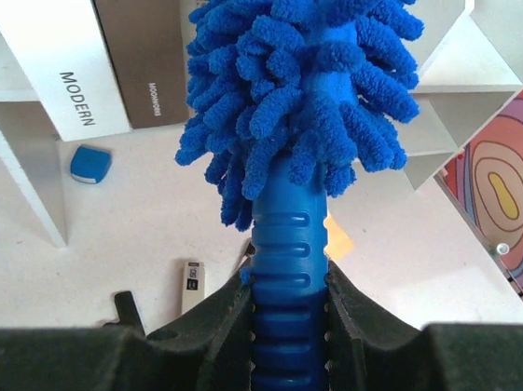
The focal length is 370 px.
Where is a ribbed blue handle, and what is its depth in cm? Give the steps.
Pixel: (290, 381)
Opposite edges: (254, 300), (325, 300)
Apparent size = 325 - 254 = 71 px
Real size: about 2.1 cm
Distance from the camera = focal length * real size / apparent size = 370 * 2.1 / 71 = 10.9 cm
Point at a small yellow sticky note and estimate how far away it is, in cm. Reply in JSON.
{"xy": [340, 246], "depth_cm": 56.2}
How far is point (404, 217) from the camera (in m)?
0.631
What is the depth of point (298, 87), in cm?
10.1
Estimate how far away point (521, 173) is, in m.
0.625
